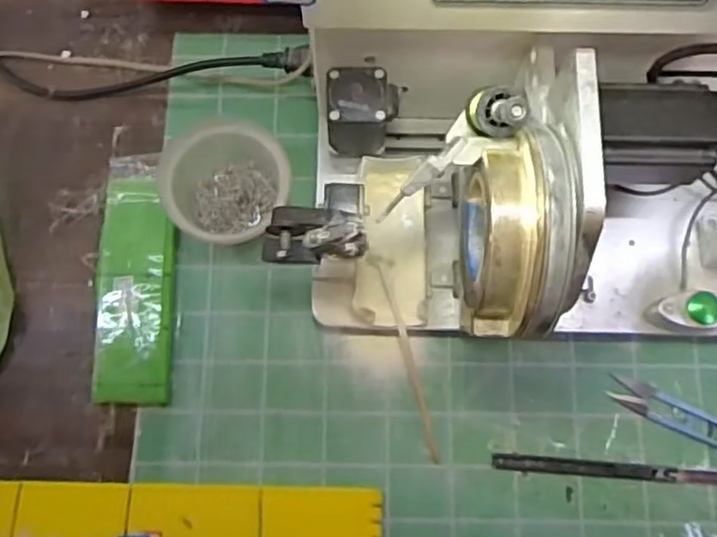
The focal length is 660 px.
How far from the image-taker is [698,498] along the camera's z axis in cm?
49.1

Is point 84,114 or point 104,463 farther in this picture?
point 84,114

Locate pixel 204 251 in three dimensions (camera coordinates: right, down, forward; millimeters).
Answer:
(-125, -14, 535)

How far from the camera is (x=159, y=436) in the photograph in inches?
19.52

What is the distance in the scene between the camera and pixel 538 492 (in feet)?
1.61

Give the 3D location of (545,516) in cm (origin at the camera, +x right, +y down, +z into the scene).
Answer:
(13.7, 18.3, 48.6)

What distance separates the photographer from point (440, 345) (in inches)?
20.24

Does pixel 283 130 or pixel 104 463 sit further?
pixel 283 130

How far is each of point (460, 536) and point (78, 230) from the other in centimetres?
38.5

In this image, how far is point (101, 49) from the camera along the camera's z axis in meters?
0.58

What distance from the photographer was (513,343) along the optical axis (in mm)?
518

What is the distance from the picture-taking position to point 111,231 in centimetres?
52.2

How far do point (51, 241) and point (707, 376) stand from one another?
1.747ft

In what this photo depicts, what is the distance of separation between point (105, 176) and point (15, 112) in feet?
0.35

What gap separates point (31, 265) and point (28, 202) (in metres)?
0.06

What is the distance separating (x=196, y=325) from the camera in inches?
20.41

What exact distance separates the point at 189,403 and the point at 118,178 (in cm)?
19.3

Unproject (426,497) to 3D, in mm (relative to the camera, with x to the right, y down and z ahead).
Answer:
(51, 170, 491)

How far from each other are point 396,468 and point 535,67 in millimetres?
300

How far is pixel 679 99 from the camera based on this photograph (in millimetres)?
434

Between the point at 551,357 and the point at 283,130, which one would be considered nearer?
the point at 551,357
